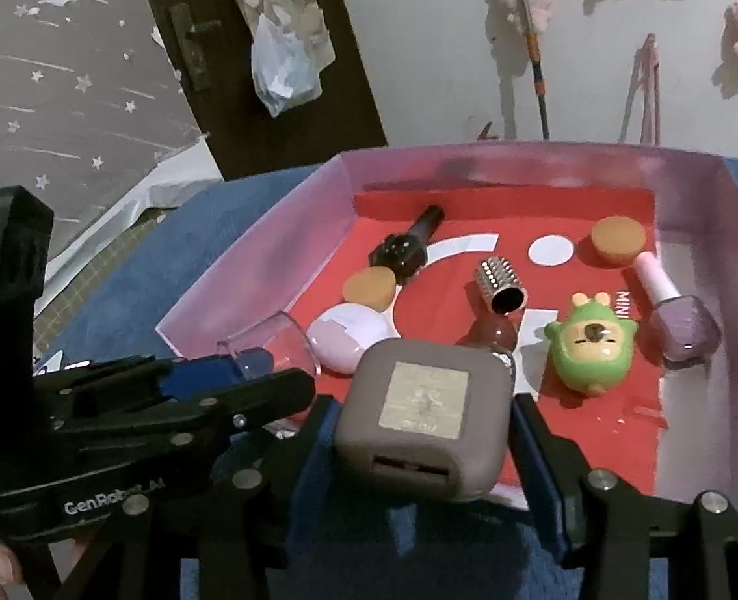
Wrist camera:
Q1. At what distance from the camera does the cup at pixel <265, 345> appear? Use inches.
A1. roughly 6.6 in

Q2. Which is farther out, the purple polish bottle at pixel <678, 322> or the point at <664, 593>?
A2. the purple polish bottle at pixel <678, 322>

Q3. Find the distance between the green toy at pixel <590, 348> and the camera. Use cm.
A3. roughly 15.6 cm

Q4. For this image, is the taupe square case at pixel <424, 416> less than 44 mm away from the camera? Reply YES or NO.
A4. NO

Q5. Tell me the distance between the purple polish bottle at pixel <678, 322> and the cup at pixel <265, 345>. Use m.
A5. roughly 0.201 m

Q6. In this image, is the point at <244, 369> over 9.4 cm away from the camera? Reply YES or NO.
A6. YES

